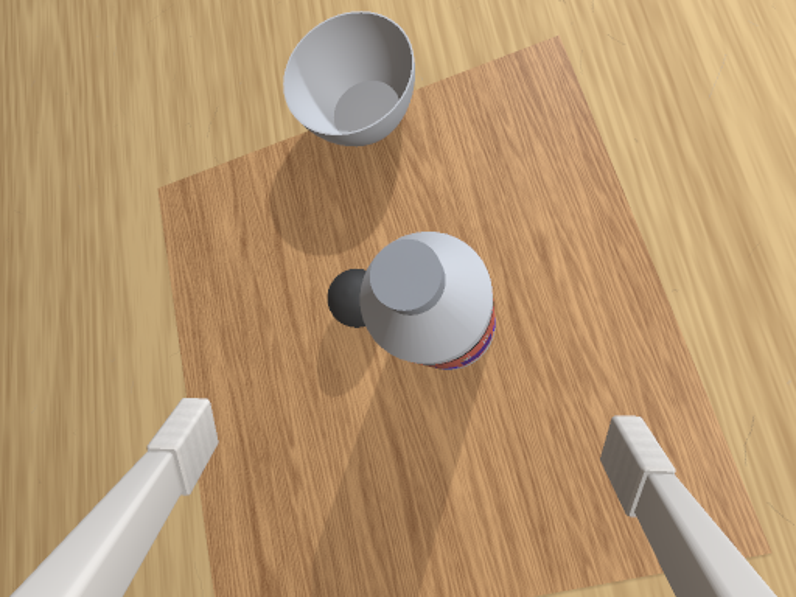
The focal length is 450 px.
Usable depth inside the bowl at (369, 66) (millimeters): 50
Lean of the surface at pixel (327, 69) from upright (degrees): 25
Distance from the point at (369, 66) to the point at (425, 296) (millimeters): 272
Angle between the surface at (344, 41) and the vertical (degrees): 18
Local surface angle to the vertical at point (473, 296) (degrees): 35
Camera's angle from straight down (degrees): 17
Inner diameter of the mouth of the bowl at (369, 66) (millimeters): 97
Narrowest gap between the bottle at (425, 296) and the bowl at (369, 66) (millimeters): 106
